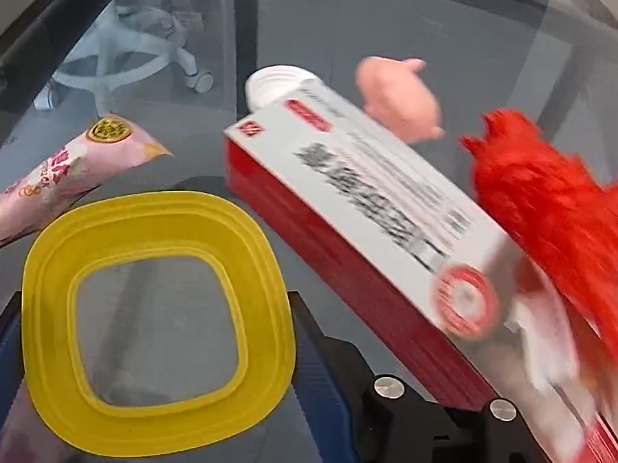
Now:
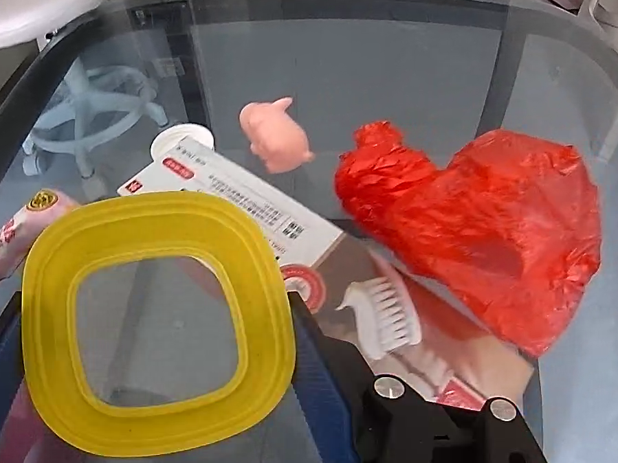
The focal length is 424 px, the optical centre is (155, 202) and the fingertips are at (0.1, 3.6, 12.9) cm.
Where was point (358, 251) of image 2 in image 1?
[519, 258]
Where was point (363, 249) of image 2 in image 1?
[524, 256]
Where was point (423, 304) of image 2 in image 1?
[576, 329]
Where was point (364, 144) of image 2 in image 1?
[504, 132]
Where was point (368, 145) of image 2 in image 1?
[511, 134]
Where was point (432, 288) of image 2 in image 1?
[581, 312]
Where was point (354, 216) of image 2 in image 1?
[495, 213]
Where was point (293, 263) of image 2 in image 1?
[464, 263]
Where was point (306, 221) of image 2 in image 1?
[470, 212]
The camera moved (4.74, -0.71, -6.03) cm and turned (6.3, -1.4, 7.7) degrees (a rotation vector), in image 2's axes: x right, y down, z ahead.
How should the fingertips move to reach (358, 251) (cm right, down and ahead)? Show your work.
Same point in image 1: (519, 258)
Lens distortion: too large to triangulate
Depth by eye ≈ 16.0 cm
Right of the camera ≈ 8.4 cm
Down from the camera ≈ 2.0 cm
From the fingertips = (right, down, depth) − fingertips = (8.4, 2.0, 16.0) − (0.1, 3.6, 12.9) = (8.3, -1.6, 3.1) cm
Between the fingers? no
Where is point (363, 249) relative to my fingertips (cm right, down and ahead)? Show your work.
Same point in image 1: (524, 256)
Lens distortion: too large to triangulate
Depth by eye ≈ 15.9 cm
Right of the camera ≈ 8.6 cm
Down from the camera ≈ 1.9 cm
From the fingertips = (right, down, depth) − fingertips = (8.6, 1.9, 15.9) − (0.1, 3.6, 12.9) = (8.5, -1.7, 3.0) cm
Between the fingers? no
